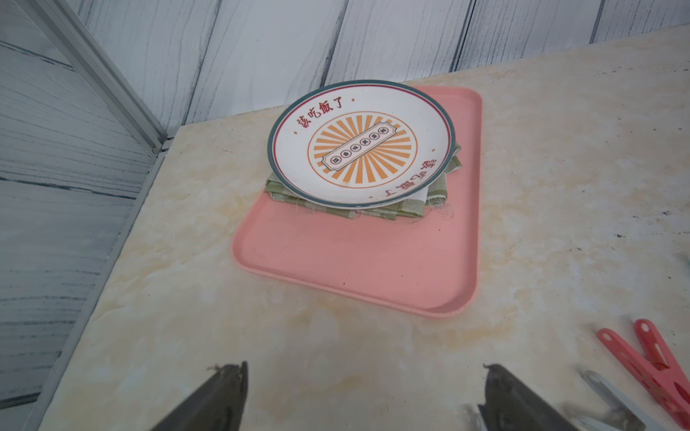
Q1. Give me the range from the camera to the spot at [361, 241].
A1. 23.1 cm

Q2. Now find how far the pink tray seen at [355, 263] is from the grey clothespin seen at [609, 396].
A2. 17.8 cm

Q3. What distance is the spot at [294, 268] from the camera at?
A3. 22.4 cm

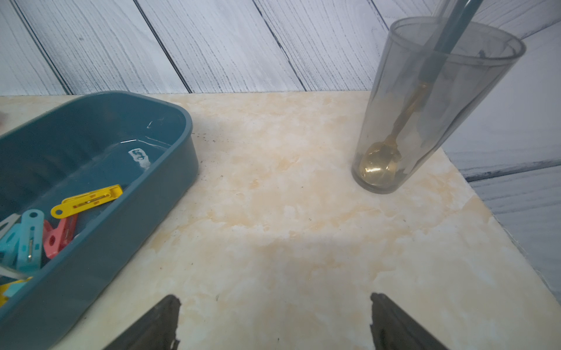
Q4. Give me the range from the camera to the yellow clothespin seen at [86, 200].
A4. 21.0 cm

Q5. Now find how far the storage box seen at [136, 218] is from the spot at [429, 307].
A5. 25.5 cm

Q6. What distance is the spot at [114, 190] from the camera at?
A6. 22.4 cm

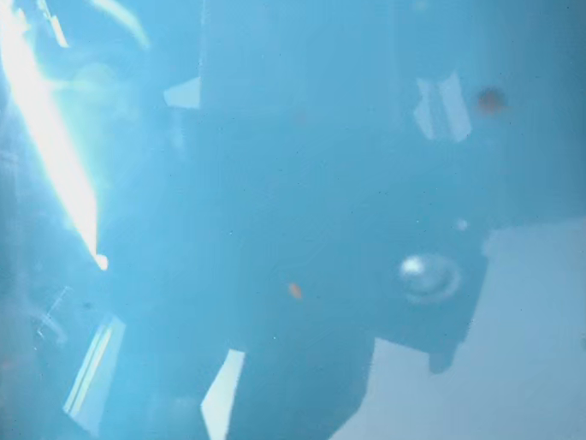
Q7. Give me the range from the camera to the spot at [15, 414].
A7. 9.2 cm

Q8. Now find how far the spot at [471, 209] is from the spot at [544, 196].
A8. 0.9 cm

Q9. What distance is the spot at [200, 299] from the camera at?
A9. 8.6 cm

